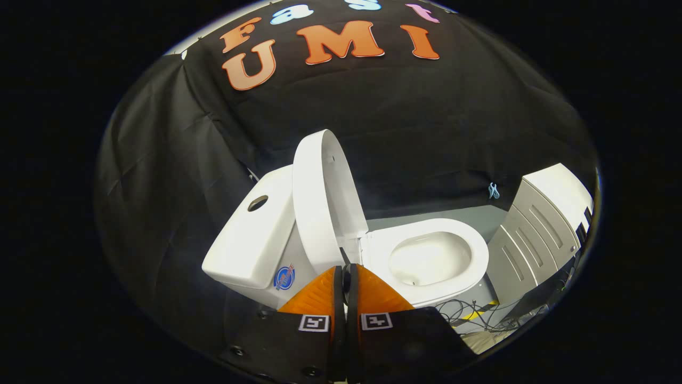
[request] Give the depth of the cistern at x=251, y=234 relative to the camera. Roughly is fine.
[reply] 9 inches
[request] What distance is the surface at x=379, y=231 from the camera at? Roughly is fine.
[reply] 23 inches
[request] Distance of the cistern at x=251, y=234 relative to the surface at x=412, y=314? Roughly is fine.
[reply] 10 inches
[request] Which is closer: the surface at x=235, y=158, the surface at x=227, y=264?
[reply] the surface at x=227, y=264
